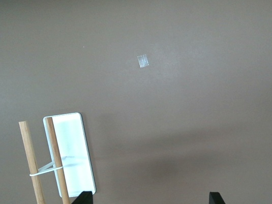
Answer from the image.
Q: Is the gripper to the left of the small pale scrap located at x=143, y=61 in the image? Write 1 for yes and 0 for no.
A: 0
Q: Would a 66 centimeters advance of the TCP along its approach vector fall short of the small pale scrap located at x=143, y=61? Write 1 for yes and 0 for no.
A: 0
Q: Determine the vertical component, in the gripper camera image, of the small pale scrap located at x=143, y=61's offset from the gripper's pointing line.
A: up 18.9 centimeters
